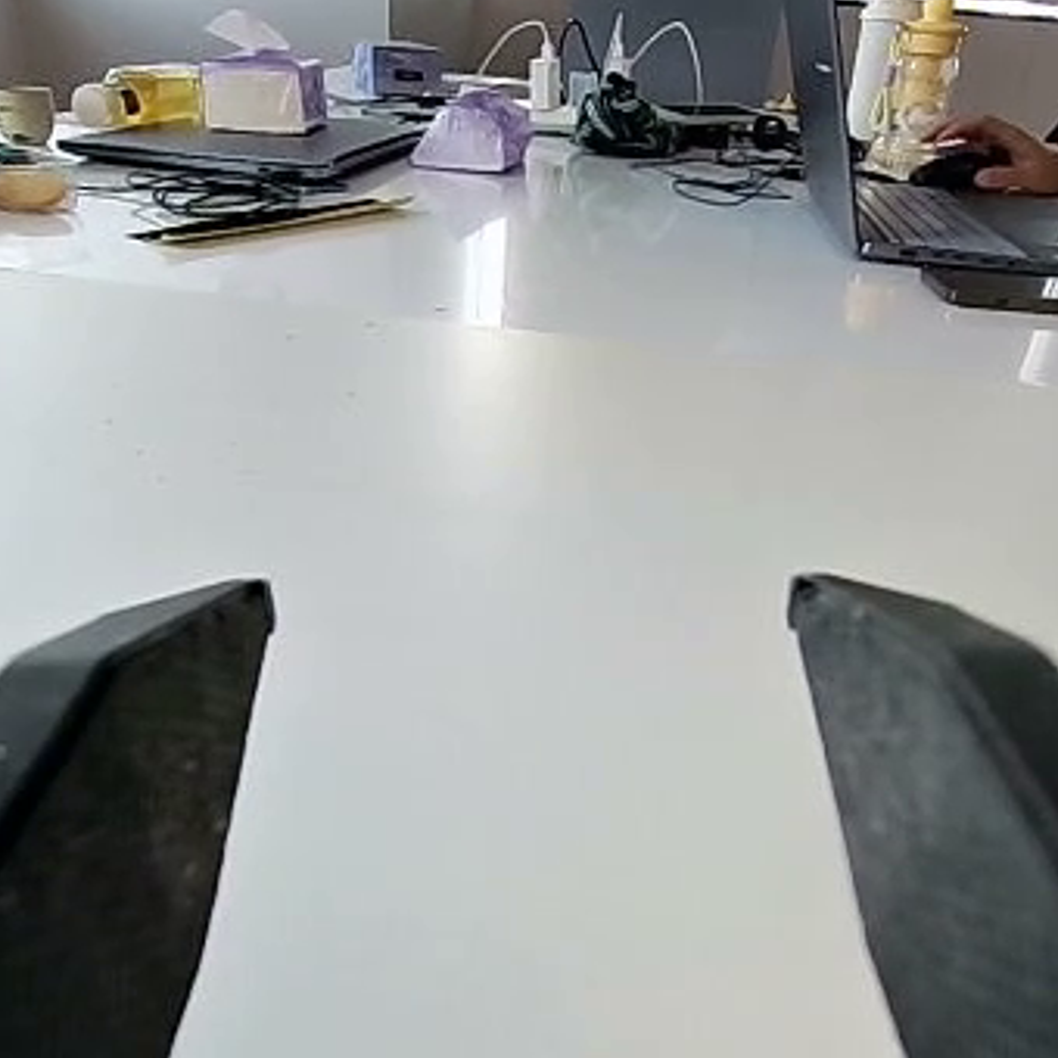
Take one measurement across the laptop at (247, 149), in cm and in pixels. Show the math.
True span ≈ 29.5 cm
Edges: (63, 149), (412, 149)
Apparent span = 412 − 63 = 349 px
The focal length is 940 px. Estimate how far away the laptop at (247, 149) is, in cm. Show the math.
Distance from the camera = focal length × true span / apparent span = 940 × 29.5 / 349 = 79.5 cm
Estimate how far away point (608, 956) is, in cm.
16.3
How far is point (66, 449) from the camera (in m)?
0.318
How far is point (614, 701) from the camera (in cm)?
22.1
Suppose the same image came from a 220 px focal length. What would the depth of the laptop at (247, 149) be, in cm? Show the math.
Distance from the camera = focal length × true span / apparent span = 220 × 29.5 / 349 = 18.6 cm
